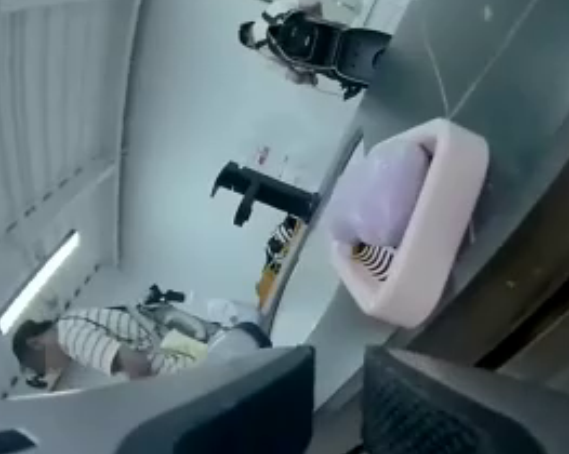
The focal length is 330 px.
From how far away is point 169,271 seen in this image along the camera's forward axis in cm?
484.6

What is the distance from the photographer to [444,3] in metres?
0.24

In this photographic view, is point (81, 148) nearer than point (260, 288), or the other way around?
point (81, 148)

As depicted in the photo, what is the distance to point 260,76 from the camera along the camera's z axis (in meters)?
2.96

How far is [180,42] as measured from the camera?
9.550ft

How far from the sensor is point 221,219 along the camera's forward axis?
13.338 ft

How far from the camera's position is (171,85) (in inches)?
125.48

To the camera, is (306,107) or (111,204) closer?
(306,107)

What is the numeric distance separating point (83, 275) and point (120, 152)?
76.57 inches

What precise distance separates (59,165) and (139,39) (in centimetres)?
148.2

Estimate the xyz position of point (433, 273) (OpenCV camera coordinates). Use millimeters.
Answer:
(60, 20, 123)

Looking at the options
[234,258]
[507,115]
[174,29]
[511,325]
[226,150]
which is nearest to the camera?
[507,115]

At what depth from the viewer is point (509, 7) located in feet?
0.40

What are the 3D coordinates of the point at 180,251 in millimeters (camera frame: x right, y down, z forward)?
(-1441, 352, 4554)

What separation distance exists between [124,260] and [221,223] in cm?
196.5

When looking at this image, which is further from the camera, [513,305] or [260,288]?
[260,288]

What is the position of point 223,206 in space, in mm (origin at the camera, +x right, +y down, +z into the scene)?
(-728, -240, 3937)

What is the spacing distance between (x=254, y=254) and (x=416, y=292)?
13.776ft

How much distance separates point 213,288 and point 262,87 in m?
3.03

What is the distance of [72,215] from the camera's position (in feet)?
11.77

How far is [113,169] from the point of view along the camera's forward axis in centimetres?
375.2

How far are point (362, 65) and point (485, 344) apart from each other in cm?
188.6

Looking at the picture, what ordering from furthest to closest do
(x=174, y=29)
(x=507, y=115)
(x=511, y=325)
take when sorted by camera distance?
1. (x=174, y=29)
2. (x=511, y=325)
3. (x=507, y=115)
